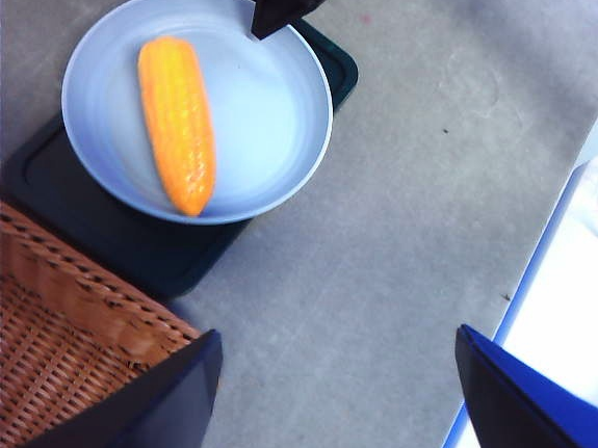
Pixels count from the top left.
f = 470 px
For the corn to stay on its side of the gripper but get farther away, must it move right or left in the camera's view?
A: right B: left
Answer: B
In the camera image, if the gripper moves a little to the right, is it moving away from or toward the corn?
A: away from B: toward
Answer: A
